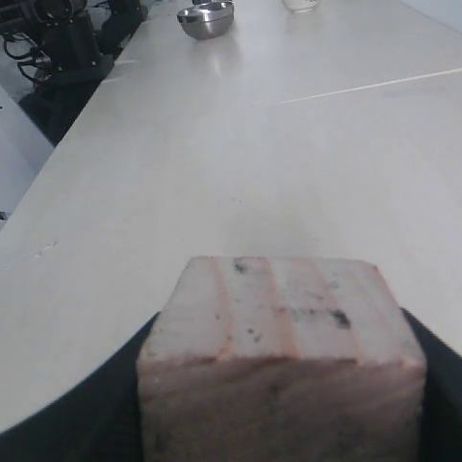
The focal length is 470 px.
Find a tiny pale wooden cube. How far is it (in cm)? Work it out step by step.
Location: (277, 360)
Endpoints: (139, 359), (424, 359)
Apparent span = 424 − 139 = 285 px
Actual span ≈ 5.0 cm
Distance = focal length × actual span / apparent span = 470 × 5.0 / 285 = 8.2 cm
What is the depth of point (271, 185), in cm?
53.5
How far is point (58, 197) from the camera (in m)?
0.592
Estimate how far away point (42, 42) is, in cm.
100.4
